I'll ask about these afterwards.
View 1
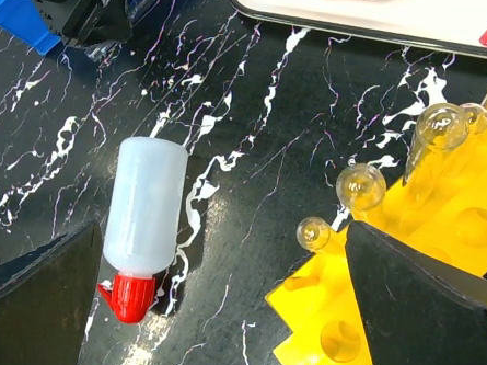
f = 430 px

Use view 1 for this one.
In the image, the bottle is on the left.
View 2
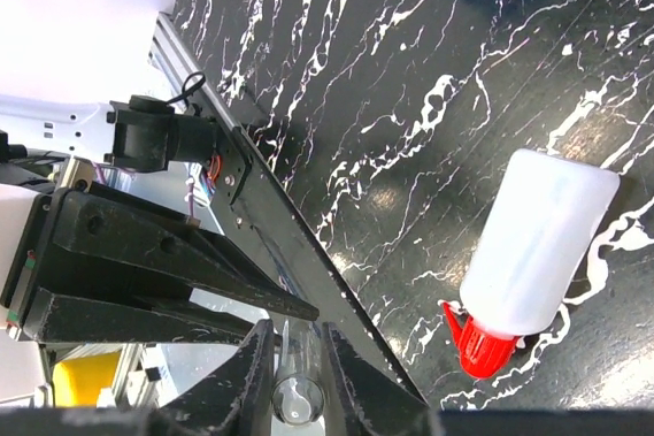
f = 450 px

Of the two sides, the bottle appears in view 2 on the right.
